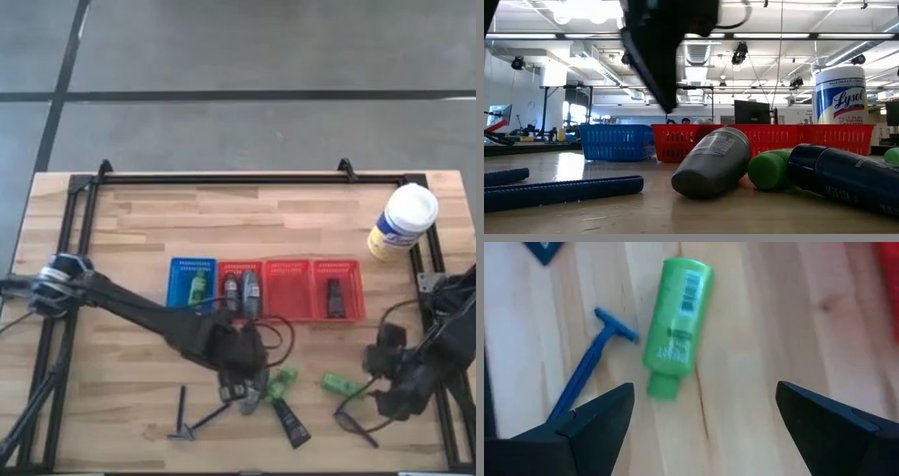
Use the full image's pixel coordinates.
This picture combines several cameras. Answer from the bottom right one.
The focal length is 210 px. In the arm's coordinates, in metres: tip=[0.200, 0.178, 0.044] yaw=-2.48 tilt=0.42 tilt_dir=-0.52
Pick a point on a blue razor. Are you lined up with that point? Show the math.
Blue razor: pixel (591, 362)
Going straight down, the gripper lands at: (716, 384)
Error right in the image ≈ -0.093 m
Error up in the image ≈ 0.017 m
Image right, in the arm's axes = (cos(yaw), sin(yaw)) = (cos(-2.48), sin(-2.48)) = (-0.789, -0.614)
Image up, in the arm's axes = (-sin(yaw), cos(yaw)) = (0.614, -0.789)
Move = error right * image right + error up * image up = -0.093 * (-0.789, -0.614) + 0.017 * (0.614, -0.789) = (0.084, 0.044) m
New position = tip + move = (0.200, 0.178) + (0.084, 0.044) = (0.284, 0.222) m
Distance to move = sqrt(0.084^2 + 0.044^2) = 0.095 m
Lined up (within 0.02 m)? 0.095 >= 0.02, so no
